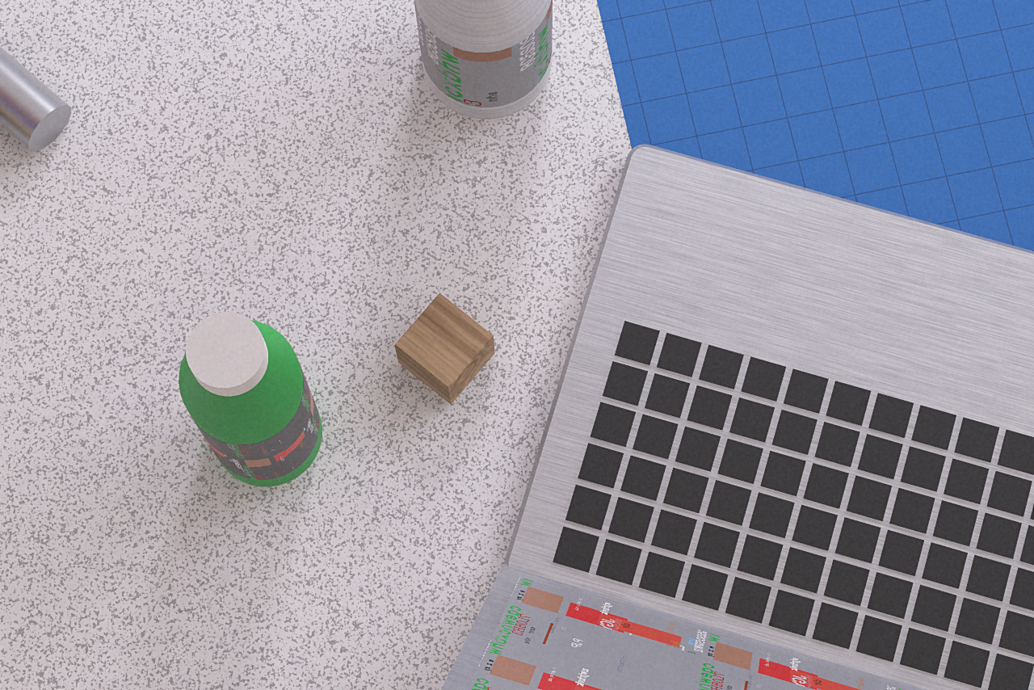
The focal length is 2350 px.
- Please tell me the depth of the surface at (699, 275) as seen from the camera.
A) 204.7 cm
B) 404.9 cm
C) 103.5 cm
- C
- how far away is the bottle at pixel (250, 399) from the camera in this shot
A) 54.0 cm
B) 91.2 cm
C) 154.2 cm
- B
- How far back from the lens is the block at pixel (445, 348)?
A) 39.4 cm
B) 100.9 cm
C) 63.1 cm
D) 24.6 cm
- B
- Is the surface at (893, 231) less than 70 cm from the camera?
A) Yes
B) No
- B
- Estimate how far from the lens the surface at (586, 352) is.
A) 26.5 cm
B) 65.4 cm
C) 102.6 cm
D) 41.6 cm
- C
